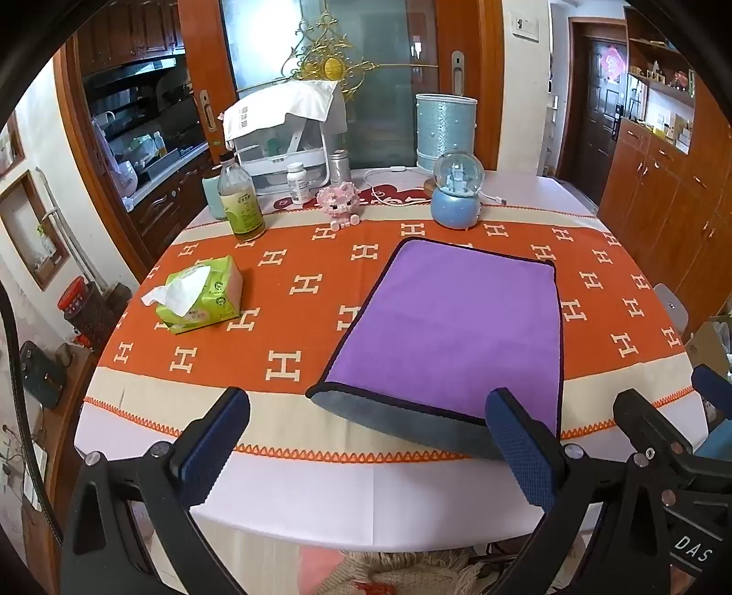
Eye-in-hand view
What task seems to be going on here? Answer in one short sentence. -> A gripper seems to be about to fold or straighten the purple cloth on the table.
Does the gap between the lens and the teal cylinder at (446,131) exceed 80 centimetres? Return a boolean. -> false
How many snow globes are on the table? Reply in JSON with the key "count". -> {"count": 1}
From where the camera sits, does the bottle at (240,202) lie nearer than point (417,318)? Return a boolean. -> false
From where this photo was taken, how far away is the green tissue pack at (201,295)? -> 36.0 centimetres
how far away is the pink toy at (339,206) from the camera in this shot -> 51.7 centimetres
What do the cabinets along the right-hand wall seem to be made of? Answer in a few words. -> Reddish-brown wood
